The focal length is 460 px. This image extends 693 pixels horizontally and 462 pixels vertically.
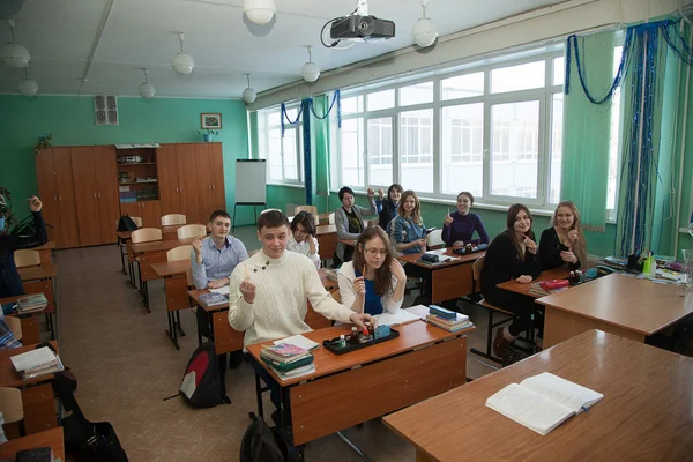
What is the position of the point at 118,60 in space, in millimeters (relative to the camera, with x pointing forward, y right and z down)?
(7230, -3558, -2657)

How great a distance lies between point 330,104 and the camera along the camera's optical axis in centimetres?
918

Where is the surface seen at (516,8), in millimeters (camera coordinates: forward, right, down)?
(5211, 1915, -2499)

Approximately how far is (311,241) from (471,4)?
3097 millimetres

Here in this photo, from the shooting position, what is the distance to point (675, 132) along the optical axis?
4328 millimetres

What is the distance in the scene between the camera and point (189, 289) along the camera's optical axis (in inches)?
168

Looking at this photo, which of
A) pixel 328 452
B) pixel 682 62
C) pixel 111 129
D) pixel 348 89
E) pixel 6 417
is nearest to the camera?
pixel 6 417

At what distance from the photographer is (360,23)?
11.4 ft

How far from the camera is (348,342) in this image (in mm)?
2500

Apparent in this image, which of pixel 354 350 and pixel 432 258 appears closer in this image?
pixel 354 350

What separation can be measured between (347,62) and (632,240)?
5.54m

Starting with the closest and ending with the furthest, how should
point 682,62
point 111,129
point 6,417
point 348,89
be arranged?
point 6,417, point 682,62, point 348,89, point 111,129

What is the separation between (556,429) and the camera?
5.40ft

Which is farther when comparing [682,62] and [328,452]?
[682,62]

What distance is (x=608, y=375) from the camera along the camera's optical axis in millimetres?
2020

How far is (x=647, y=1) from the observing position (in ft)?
14.0

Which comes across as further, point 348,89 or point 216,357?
point 348,89

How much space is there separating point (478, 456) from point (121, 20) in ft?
18.4

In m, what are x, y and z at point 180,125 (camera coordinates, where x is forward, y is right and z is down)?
(11.49, -4.11, -2.62)

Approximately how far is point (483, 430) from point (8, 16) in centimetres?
579

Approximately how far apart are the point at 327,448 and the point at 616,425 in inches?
68.6

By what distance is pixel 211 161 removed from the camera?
441 inches

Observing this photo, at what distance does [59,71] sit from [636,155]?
8562 millimetres
